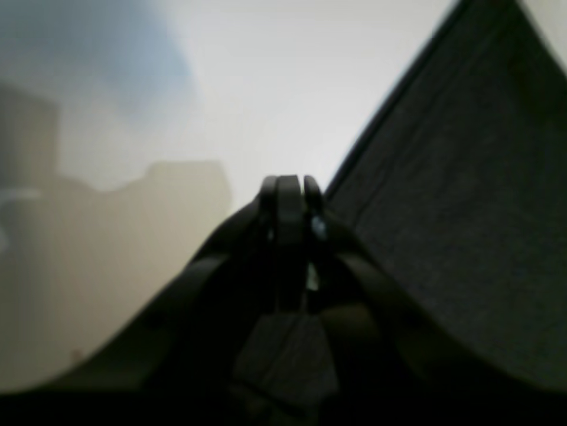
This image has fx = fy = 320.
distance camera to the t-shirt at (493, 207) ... 19.0cm
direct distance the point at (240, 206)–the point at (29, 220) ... 9.5cm
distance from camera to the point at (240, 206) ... 15.9cm
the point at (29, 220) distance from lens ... 14.5cm
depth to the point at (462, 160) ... 18.2cm
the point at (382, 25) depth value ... 15.7cm
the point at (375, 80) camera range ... 16.1cm
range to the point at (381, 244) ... 18.0cm
